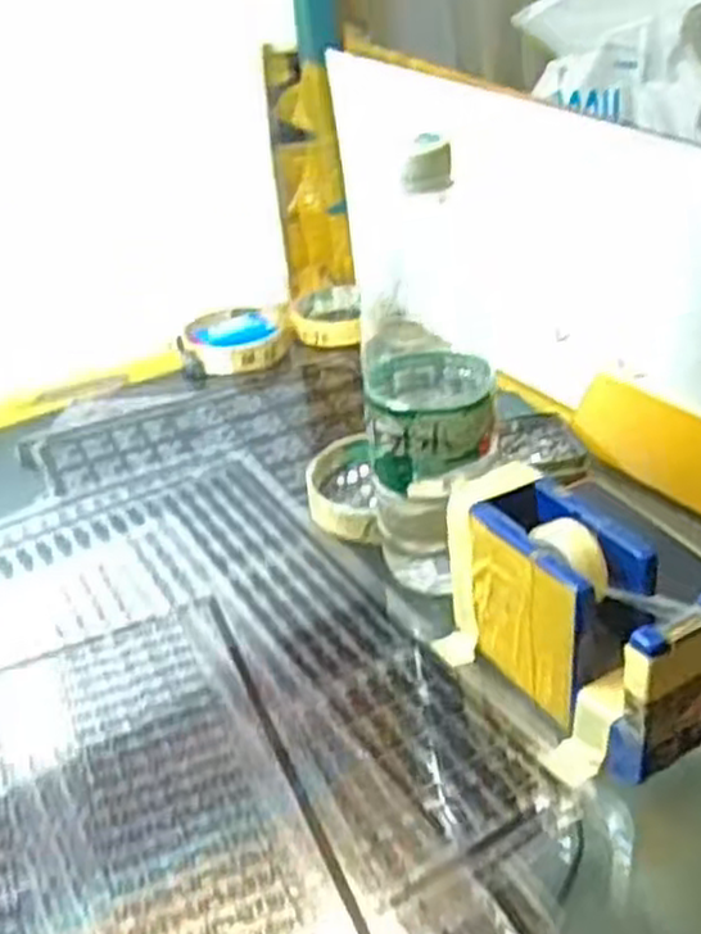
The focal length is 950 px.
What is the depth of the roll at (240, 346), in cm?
77.4
